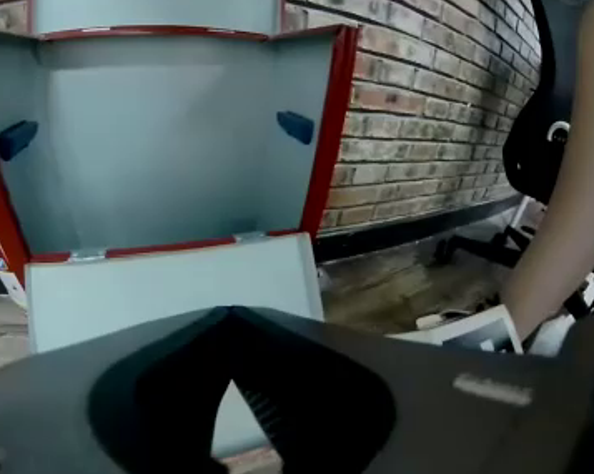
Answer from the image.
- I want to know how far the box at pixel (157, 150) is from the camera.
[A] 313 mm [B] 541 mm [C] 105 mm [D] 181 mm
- A
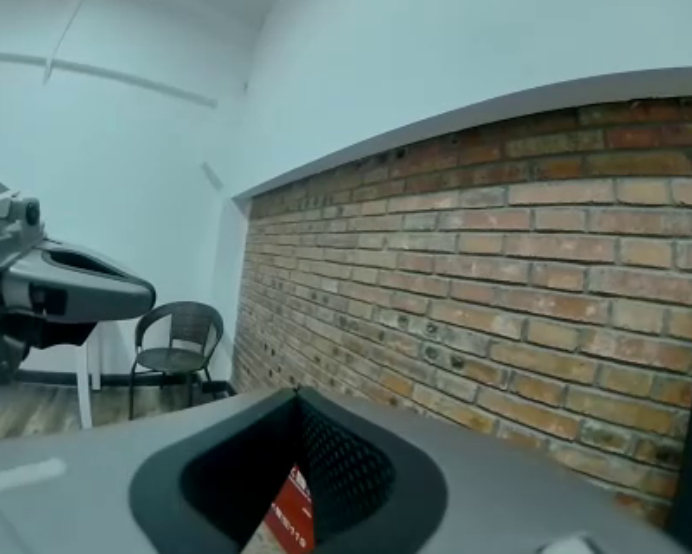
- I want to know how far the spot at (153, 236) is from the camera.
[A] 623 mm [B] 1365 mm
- B
